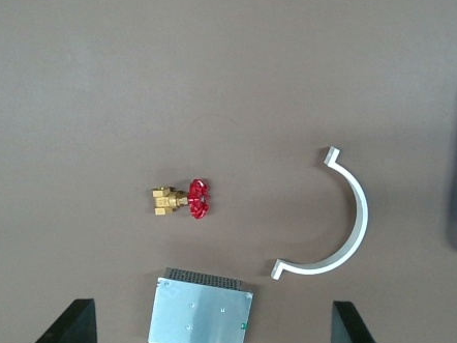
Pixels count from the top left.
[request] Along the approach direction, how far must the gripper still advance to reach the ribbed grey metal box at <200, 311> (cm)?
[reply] In the gripper's forward direction, the gap from the tips to the ribbed grey metal box at <200, 311> measures 36.5 centimeters.
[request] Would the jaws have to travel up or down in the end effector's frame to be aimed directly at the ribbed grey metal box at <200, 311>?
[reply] To aim directly at the ribbed grey metal box at <200, 311>, the end effector must shift, in its own frame, down.
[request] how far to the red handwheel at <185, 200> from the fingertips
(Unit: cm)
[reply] From the end effector fingertips to the red handwheel at <185, 200> it is 37.3 centimeters.
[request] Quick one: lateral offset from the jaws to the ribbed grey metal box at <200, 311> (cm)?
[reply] Centering the tool tip on the ribbed grey metal box at <200, 311> calls for a sideways translation of 4.3 centimeters to the left.
